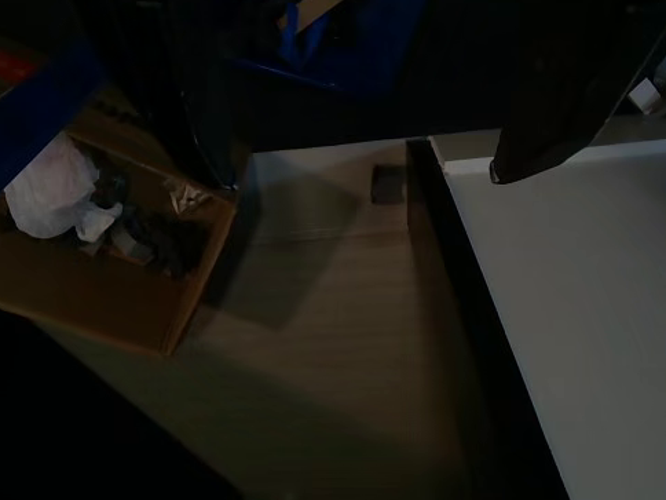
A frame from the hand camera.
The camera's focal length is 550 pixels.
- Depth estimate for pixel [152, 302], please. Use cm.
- 77 centimetres.
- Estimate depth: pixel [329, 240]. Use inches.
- 33 inches.
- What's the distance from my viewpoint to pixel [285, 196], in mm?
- 798 millimetres.
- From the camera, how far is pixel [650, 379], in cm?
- 42 centimetres.
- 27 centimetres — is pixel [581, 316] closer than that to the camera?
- No.
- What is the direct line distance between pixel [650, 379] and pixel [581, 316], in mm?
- 74 millimetres.
